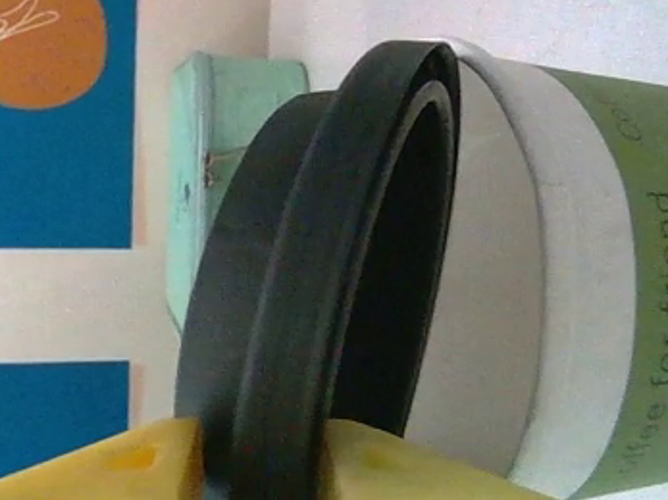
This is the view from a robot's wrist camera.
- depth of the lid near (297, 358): 7.9 cm
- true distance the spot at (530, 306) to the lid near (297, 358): 4.5 cm
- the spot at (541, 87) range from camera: 12.1 cm
